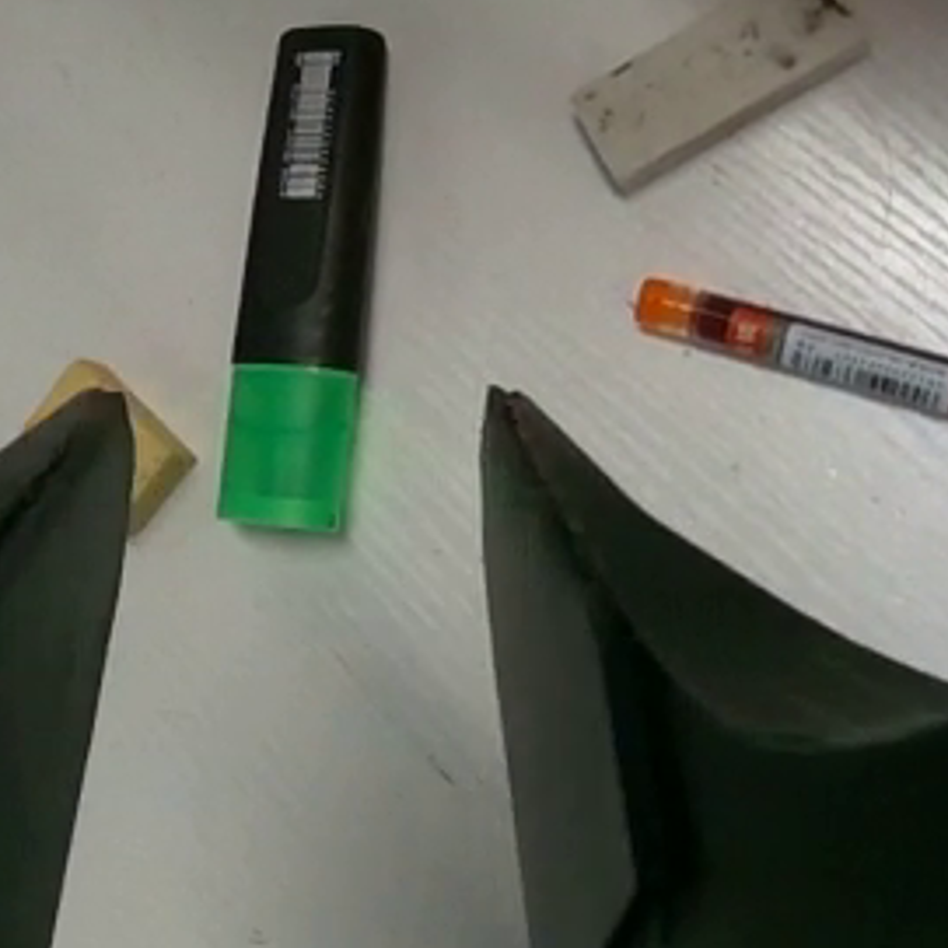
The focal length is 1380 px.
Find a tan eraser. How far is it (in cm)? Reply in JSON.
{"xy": [162, 460], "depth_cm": 28.6}
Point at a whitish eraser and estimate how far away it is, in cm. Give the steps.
Pixel: (785, 33)
Edge pixels: (690, 25), (747, 121)
Apparent span = √((747 - 690)² + (121 - 25)²) = 112 px
True span ≈ 2.2 cm
Distance from the camera = focal length × true span / apparent span = 1380 × 2.2 / 112 = 27.1 cm
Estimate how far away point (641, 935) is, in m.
0.073
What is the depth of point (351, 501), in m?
0.280
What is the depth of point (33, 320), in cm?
31.7
